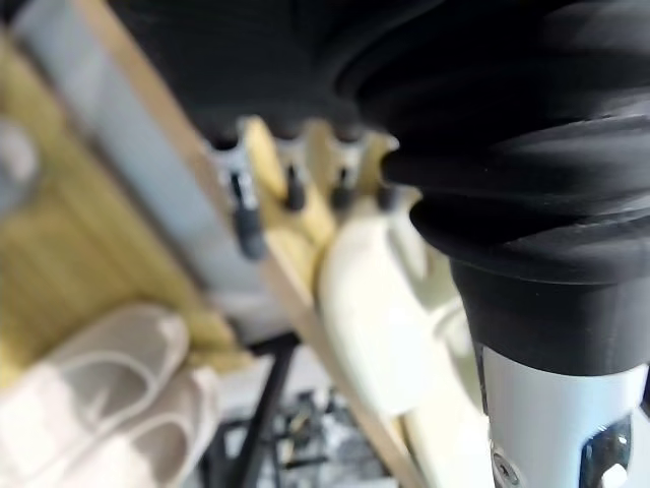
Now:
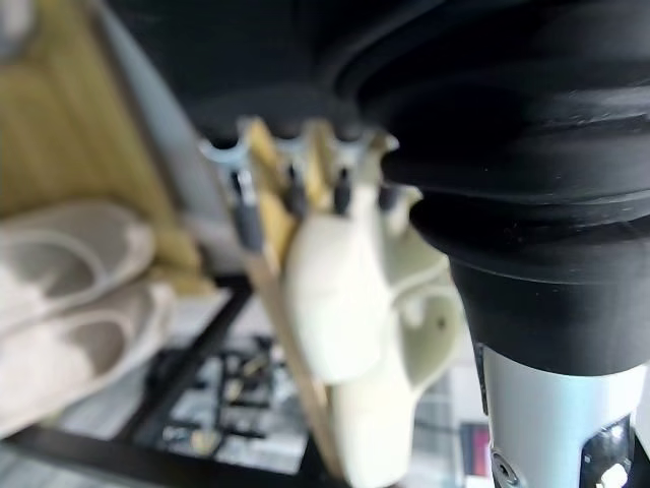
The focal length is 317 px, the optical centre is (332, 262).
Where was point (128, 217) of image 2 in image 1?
[158, 312]
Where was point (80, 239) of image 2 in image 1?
[122, 348]
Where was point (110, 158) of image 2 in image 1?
[131, 263]
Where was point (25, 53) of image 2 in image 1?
[36, 190]
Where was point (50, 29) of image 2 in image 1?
[54, 164]
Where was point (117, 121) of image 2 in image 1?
[131, 228]
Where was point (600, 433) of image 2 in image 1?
moved
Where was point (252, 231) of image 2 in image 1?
moved
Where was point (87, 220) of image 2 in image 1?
[124, 327]
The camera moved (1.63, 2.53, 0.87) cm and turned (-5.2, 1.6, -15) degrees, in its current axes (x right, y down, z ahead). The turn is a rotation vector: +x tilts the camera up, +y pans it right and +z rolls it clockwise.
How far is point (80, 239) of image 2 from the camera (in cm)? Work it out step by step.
In image 1: (122, 348)
Lens distortion: small
Without the rotation = (122, 348) rotated by (5.2, -1.6, 15) degrees = (100, 261)
Parallax in y = 261 - 239 = 22 px
Pixels from centre = 261 - 262 = -1 px
Depth = (focal length · move down - pixels from centre · move ahead) / parallax = (317 · 2.53 - (-1) · 0.87) / 22 = (802.01 - (-0.87)) / 22 = 802.88 / 22 = 36.5 cm
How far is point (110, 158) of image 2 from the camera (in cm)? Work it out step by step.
In image 1: (131, 263)
Lens distortion: small
Without the rotation = (131, 263) rotated by (5.2, -1.6, 15) degrees = (127, 179)
Parallax in y = 179 - 158 = 21 px
Pixels from centre = 179 - 262 = -83 px
Depth = (focal length · move down - pixels from centre · move ahead) / parallax = (317 · 2.53 - (-83) · 0.87) / 21 = (802.01 - (-72.21)) / 21 = 874.22 / 21 = 41.6 cm
